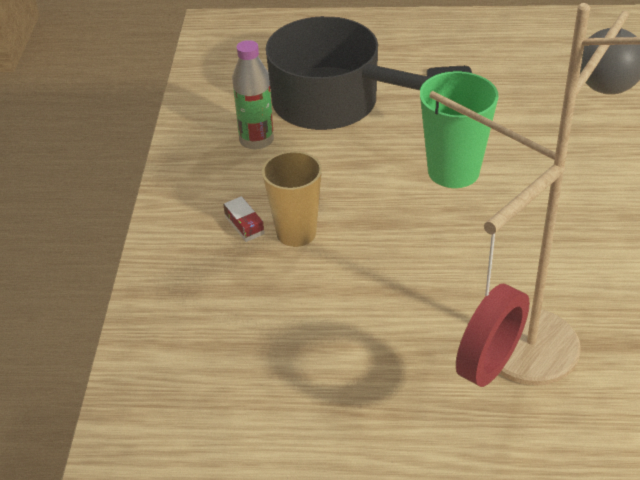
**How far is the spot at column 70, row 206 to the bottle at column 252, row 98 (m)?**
1.52

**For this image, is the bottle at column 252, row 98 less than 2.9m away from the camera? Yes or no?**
Yes

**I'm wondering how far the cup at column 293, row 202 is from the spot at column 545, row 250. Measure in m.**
0.34

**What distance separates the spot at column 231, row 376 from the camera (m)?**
1.22

